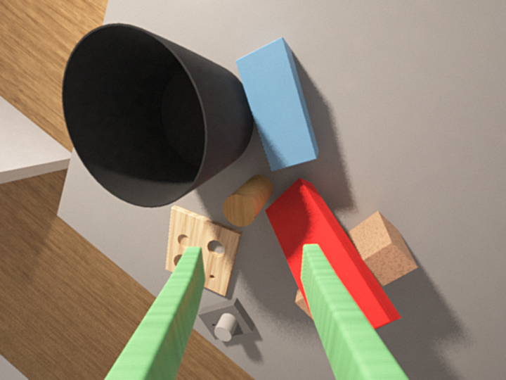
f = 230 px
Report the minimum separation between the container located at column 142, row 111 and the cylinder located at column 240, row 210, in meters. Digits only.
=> 0.025
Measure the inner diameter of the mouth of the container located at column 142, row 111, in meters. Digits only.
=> 0.133
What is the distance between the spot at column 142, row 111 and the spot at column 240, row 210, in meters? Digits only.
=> 0.169
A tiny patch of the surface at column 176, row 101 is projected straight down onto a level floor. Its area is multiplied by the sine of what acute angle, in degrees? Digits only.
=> 90
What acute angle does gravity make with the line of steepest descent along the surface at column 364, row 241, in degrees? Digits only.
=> 0
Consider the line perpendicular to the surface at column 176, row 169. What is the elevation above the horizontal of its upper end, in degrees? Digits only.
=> 3
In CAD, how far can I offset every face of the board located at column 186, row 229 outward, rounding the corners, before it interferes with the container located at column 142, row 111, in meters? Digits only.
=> 0.072
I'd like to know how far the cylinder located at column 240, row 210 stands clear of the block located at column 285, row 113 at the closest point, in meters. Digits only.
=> 0.024
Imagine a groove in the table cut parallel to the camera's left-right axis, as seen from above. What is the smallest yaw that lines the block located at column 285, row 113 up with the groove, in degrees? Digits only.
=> 70
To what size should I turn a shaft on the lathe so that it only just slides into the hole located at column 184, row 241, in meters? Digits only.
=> 0.024
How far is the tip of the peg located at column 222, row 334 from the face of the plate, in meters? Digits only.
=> 0.025
